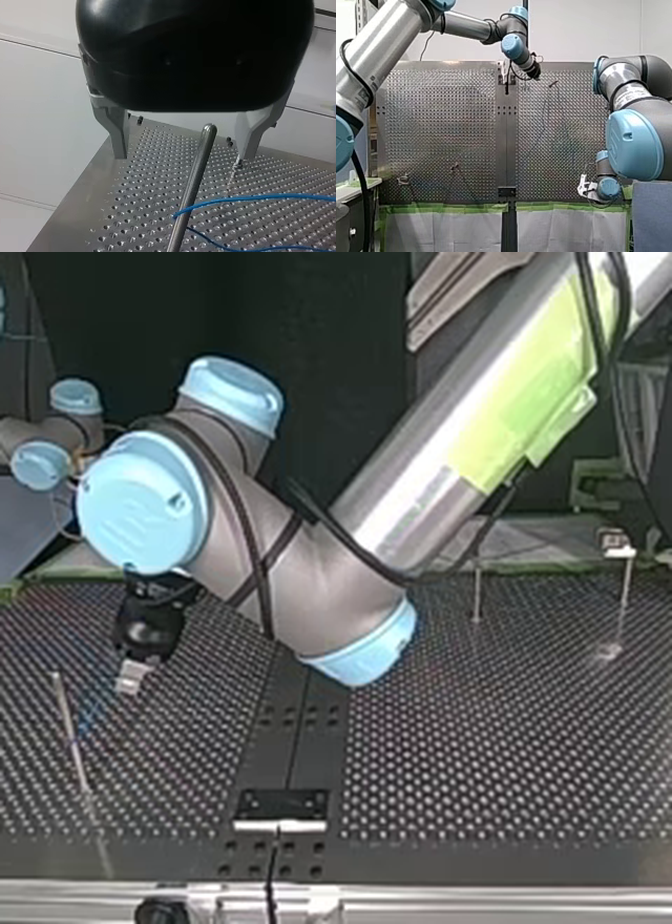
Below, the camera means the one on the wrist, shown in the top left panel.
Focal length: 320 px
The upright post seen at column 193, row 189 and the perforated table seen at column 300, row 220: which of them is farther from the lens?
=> perforated table
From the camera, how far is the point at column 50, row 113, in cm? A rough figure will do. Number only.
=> 125
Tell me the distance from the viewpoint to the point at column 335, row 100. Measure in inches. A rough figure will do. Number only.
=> 54
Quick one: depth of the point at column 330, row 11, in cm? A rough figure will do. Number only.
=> 127
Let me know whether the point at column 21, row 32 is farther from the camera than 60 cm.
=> yes
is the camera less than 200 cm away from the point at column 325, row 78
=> yes
